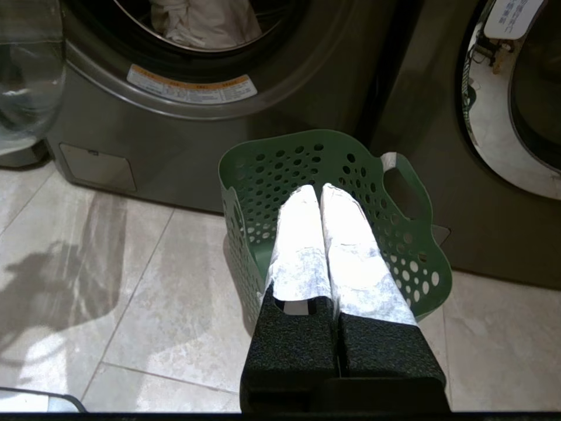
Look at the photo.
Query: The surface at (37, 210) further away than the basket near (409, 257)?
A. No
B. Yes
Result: B
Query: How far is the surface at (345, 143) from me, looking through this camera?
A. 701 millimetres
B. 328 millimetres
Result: A
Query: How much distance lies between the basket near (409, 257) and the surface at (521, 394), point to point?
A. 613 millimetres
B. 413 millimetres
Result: B
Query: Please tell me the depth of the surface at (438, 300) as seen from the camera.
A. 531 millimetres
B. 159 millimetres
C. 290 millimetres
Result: A
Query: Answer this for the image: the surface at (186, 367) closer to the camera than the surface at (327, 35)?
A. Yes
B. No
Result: B
